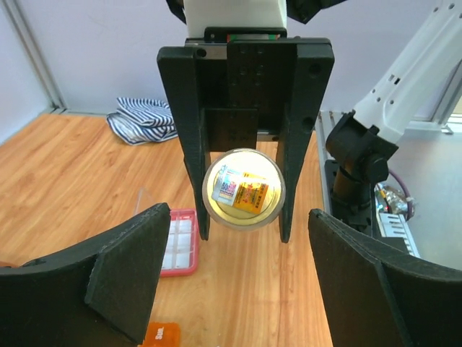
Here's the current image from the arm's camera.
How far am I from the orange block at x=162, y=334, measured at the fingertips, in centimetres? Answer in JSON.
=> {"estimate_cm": 23.9}
